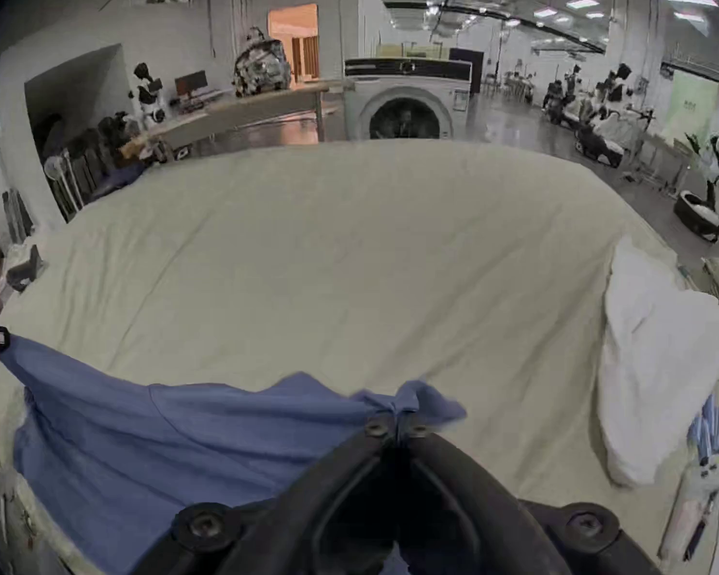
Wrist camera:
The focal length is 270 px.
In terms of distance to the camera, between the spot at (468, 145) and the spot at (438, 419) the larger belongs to the spot at (468, 145).
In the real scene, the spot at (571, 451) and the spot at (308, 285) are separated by 348 mm, point to point.
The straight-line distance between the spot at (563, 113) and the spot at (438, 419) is 6853 mm.
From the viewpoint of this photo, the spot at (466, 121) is 1113 mm away.
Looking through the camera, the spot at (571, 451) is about 168 mm away.
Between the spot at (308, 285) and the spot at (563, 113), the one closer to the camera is the spot at (308, 285).
